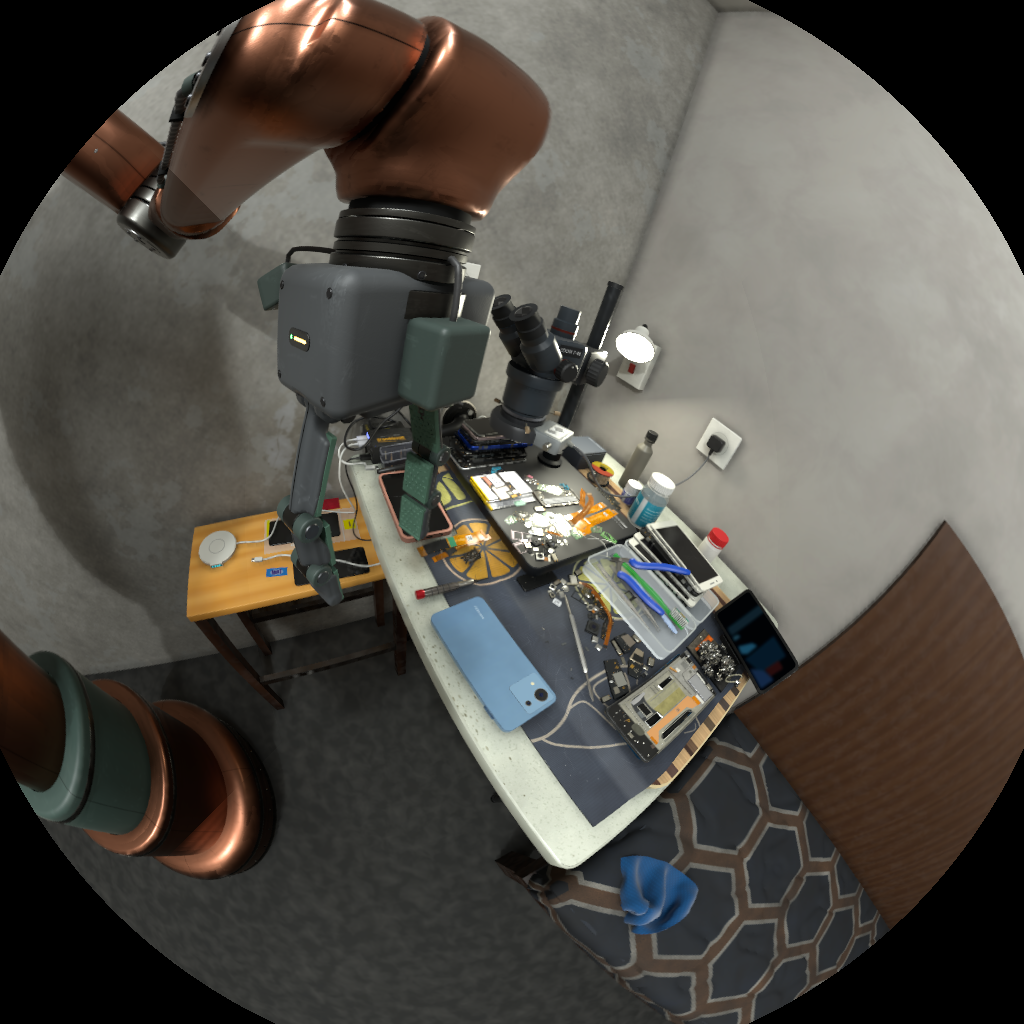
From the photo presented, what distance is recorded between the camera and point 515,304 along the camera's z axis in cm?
63.6

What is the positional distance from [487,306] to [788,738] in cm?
100.9

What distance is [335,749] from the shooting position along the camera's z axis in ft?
2.40

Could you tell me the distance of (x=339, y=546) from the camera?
0.62 meters

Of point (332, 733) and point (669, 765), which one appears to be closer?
point (669, 765)

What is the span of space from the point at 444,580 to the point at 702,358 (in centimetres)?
69.7

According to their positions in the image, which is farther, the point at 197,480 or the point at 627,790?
the point at 197,480

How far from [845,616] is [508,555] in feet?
2.29

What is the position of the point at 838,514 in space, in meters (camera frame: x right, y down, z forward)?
(0.624, 0.005, 0.436)

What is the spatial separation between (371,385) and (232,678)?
1219mm

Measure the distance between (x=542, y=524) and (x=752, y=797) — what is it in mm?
839

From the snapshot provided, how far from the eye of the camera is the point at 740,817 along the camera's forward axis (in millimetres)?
411

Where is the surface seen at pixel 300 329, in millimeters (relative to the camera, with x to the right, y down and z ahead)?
(-82, -71, 101)

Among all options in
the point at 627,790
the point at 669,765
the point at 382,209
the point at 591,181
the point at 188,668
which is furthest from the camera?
the point at 188,668

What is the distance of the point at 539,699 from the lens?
33.6 cm

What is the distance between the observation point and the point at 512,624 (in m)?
0.41

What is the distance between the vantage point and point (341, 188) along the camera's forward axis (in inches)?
3.02

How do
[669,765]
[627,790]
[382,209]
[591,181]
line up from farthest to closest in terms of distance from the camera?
1. [591,181]
2. [669,765]
3. [627,790]
4. [382,209]

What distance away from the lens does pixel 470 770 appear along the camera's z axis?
808 millimetres

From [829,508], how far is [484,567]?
654 mm

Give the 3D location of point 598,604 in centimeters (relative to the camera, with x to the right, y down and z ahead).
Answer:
(12.3, 13.2, 46.1)

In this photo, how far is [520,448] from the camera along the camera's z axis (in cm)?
66.5

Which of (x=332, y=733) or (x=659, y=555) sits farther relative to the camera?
(x=332, y=733)
